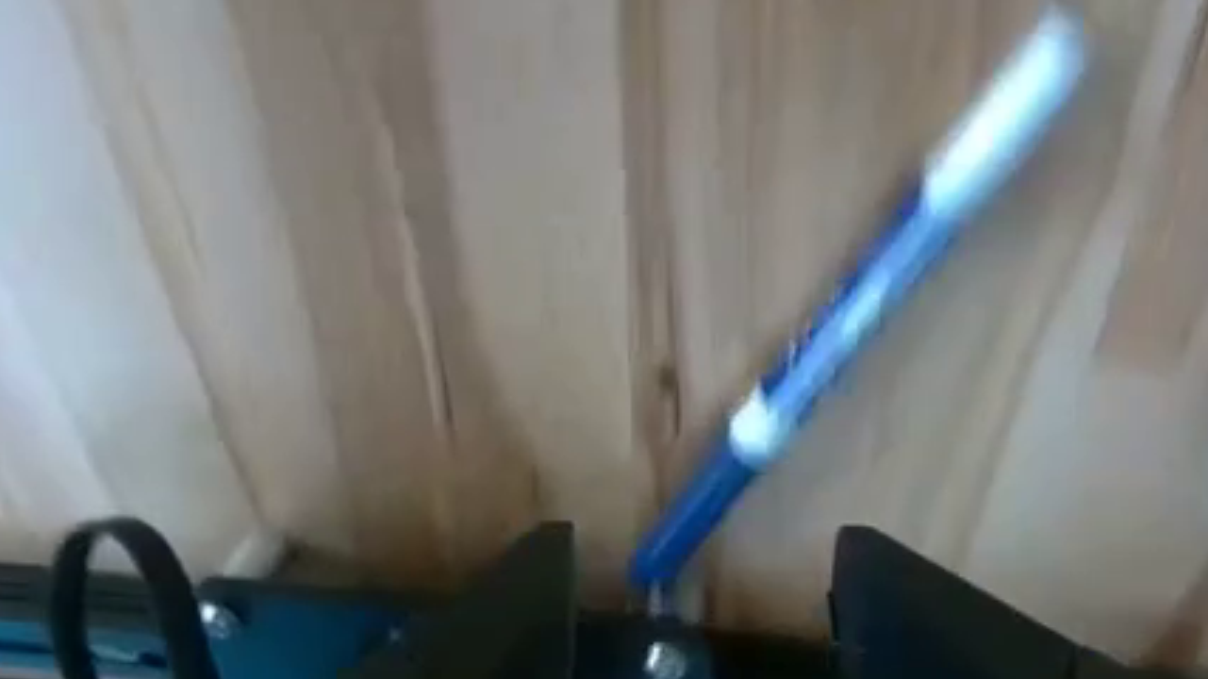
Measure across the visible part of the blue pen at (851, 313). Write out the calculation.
True size ≈ 14.3 cm
Opposite edges: (634, 586), (1079, 29)
Apparent size = sqrt((1079 - 634)^2 + (586 - 29)^2) = 713 px
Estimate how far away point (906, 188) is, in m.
0.16
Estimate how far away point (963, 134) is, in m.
0.15
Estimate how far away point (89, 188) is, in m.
0.18
